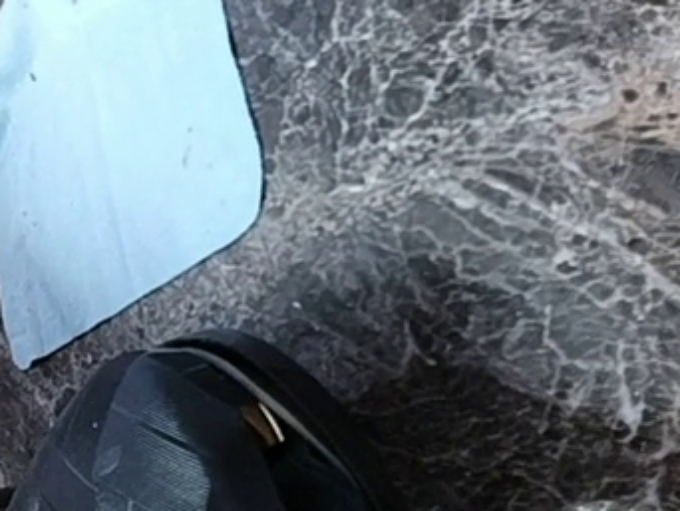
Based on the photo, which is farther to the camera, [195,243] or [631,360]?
[195,243]

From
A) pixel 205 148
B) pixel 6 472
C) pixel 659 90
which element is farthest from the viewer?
pixel 6 472

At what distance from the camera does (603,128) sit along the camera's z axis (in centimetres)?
9.1

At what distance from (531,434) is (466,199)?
1.51 inches

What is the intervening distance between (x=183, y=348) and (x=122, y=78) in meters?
0.10

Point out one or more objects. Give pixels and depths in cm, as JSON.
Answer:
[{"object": "blue cloth", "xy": [108, 114], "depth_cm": 17.3}]

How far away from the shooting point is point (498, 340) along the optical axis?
0.10 metres

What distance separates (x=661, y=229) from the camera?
87mm

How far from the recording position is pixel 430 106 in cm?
11.0

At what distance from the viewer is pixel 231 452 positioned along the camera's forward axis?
8.3cm

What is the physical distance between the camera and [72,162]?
185 mm

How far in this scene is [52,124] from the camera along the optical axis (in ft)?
0.64

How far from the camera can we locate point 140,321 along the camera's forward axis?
16.4cm

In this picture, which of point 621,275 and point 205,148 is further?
point 205,148

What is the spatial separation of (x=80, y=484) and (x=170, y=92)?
0.315 ft

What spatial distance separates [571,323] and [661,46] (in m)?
0.04

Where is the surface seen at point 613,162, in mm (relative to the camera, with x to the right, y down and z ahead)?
(39, -13, 91)

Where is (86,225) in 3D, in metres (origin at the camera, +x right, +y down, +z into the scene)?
(-0.070, -0.007, 0.179)
